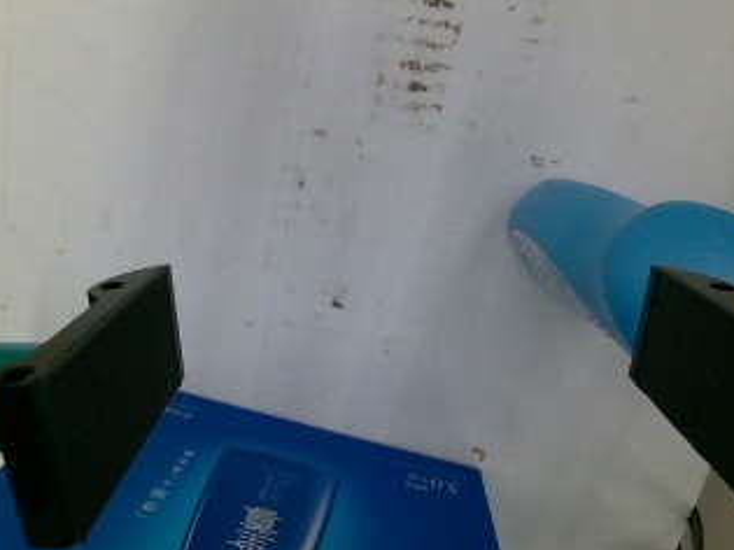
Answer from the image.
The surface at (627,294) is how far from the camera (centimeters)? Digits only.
15.2

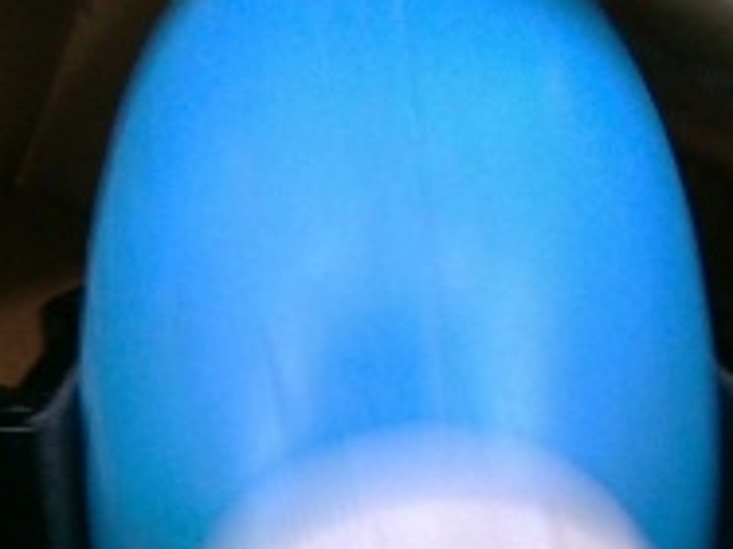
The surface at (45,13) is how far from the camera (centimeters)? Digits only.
17.7

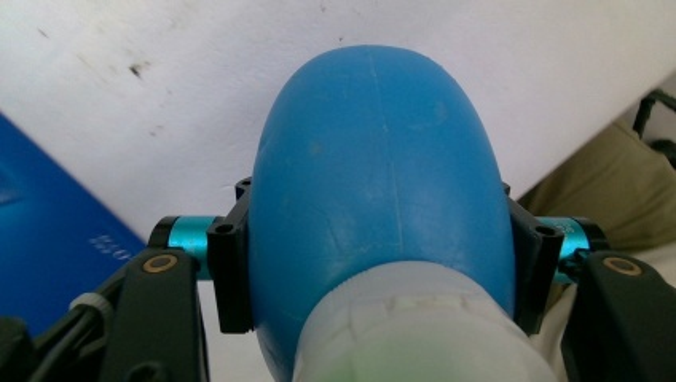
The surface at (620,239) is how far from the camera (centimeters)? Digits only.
40.7

